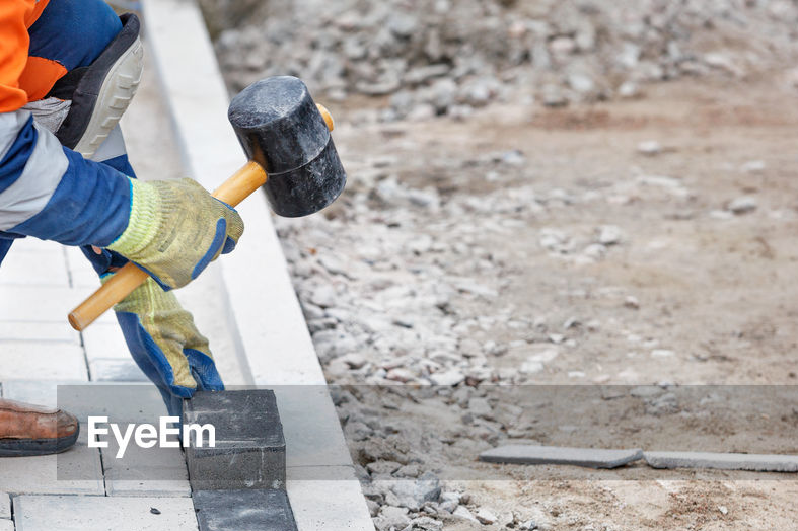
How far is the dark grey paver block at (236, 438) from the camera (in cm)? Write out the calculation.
Edge pixels: (184, 450), (285, 449)
Real size ≈ 29.2 cm
Apparent size = √((285 − 184)² + (450 − 449)²) = 101 px
Focal length ≈ 2810 px
Distance from the camera = focal length × real size ÷ apparent size = 2810 × 29.2 ÷ 101 = 812.4 cm
